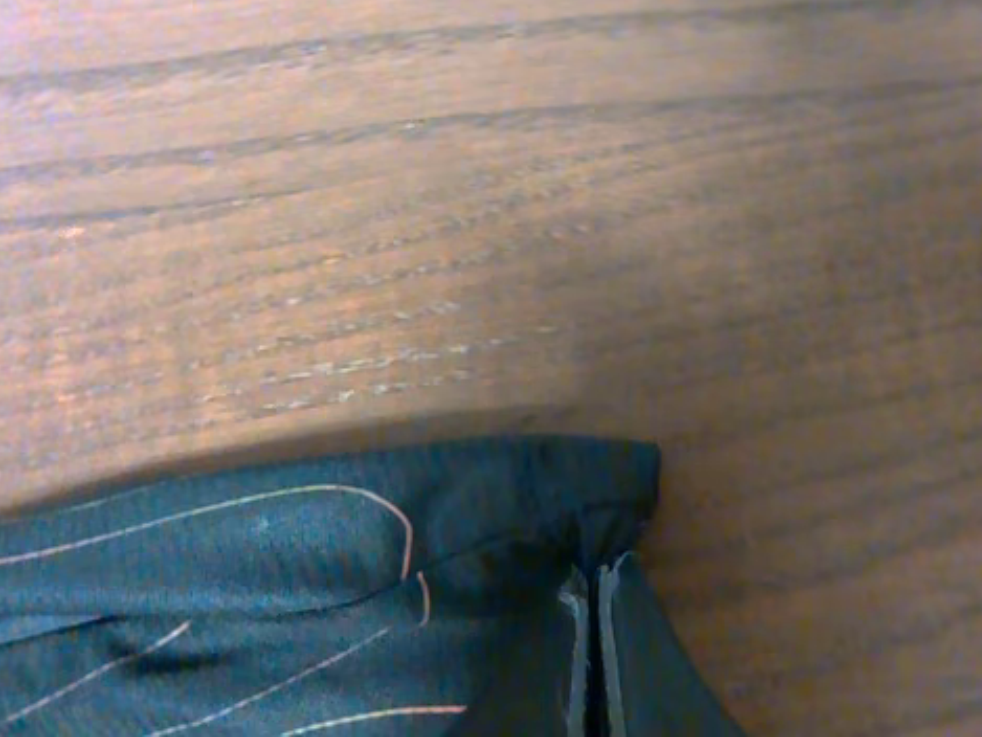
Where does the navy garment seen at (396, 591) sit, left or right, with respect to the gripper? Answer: Left, judging by the image.
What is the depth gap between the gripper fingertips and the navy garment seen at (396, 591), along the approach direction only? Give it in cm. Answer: The navy garment seen at (396, 591): 0.5 centimetres.
